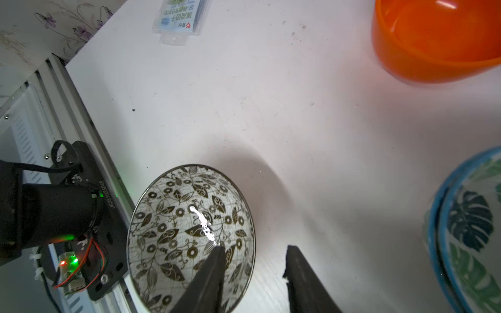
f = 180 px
Ignoring left-right and up-down, how far ahead of the fingers along the tool axis is the floral bowl near (192, 214) in cm?
7.8 cm in the pointing direction.
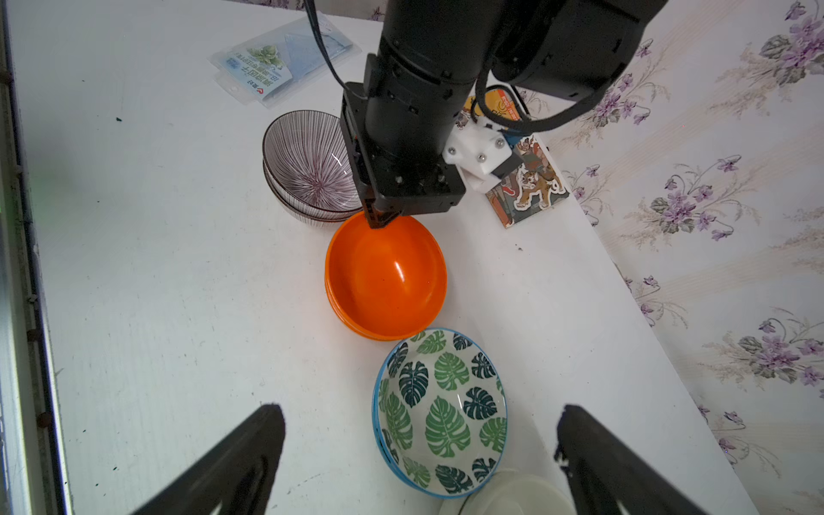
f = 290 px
Ignoring left-right and up-down, how far ahead of the fingers along the tool axis is the orange bowl near (384, 265) in cm?
21.1 cm in the pointing direction.
